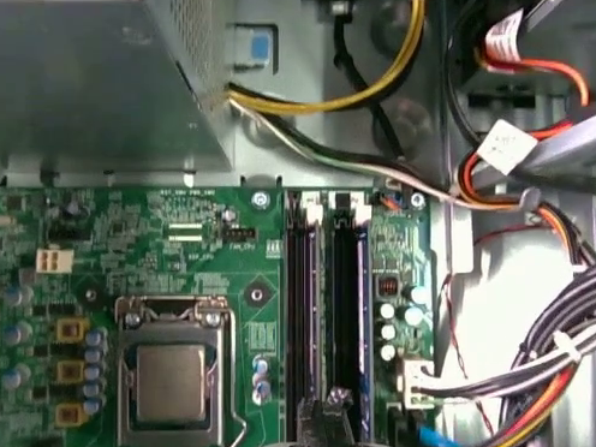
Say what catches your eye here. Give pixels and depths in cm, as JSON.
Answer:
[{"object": "green motherboard", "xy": [186, 239], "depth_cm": 21.7}, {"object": "silver processor", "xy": [171, 381], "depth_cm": 20.5}]

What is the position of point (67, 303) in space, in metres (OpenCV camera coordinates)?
(-0.103, 0.036, 0.211)

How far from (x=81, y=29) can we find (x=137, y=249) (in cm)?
13.8

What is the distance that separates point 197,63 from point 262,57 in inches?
4.36

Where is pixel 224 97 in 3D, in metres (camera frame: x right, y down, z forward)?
(-0.030, -0.051, 0.194)

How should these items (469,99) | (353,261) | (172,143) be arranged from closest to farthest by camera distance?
(172,143)
(353,261)
(469,99)

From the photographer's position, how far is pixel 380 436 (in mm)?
204

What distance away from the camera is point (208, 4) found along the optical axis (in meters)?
0.156

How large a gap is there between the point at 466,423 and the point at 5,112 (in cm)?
22.6

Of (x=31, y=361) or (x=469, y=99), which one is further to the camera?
(x=469, y=99)

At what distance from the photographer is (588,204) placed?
0.630ft

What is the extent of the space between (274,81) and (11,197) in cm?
13.5

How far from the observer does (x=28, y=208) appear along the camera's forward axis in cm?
21.5

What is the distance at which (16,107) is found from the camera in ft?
0.443

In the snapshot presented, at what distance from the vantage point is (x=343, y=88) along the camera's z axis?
23.7cm

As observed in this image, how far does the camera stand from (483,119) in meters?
0.233

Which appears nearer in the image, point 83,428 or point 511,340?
point 83,428

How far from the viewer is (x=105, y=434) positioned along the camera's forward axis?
0.207 metres
